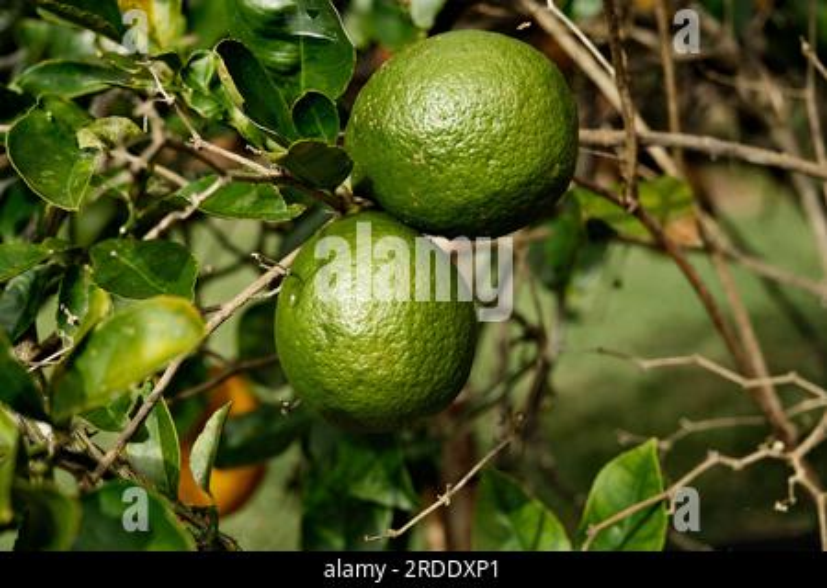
the surface at 539,122 range from camera = 55.3 centimeters
viewer distance to the glossy leaf located at 125,353 = 48.6 centimeters
the orange fruit in background located at 223,478 farther than the thin twig located at 177,364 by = 29.4 centimeters
the surface at 282,271 depth (from camera) = 56.4 centimeters
farther one between the surface at 359,17 and the green lemon located at 465,135 = The surface at 359,17
estimated 3D distance, the surface at 359,17 to the surface at 793,15 = 26.6 centimeters
the surface at 793,15 camera depth = 92.3 centimeters
